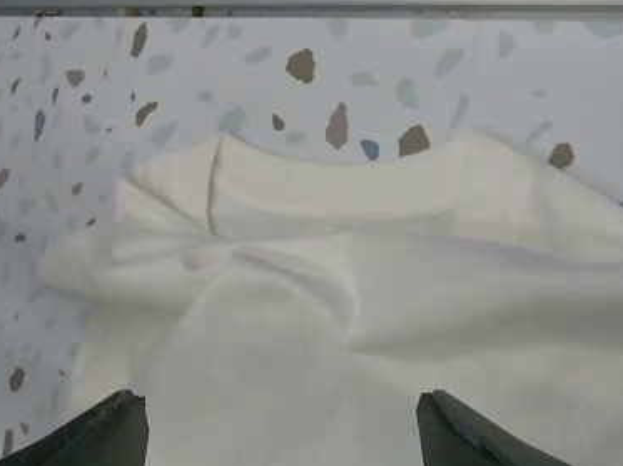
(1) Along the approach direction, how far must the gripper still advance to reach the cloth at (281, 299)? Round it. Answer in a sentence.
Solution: In the gripper's forward direction, the gap from the tips to the cloth at (281, 299) measures 9 centimeters.
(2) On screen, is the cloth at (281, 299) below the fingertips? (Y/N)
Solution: N.
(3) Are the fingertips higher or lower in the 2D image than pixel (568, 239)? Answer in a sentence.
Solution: In the 2D image, the fingertips appear lower than pixel (568, 239).
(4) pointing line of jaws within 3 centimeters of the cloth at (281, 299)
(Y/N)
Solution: N
